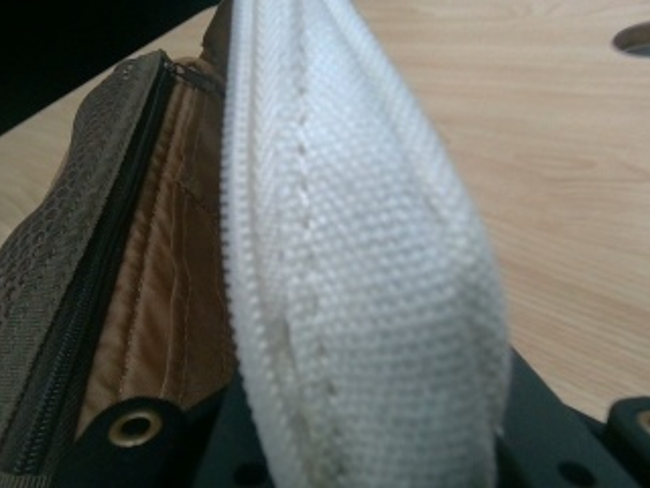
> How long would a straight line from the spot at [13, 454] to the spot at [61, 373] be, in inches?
0.6 inches
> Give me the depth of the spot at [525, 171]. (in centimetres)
22.2 centimetres
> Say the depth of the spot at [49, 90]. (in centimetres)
60.6 centimetres
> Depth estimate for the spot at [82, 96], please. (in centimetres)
50.5 centimetres
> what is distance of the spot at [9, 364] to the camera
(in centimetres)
8.0 centimetres
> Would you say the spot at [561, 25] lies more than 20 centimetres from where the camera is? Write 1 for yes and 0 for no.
1
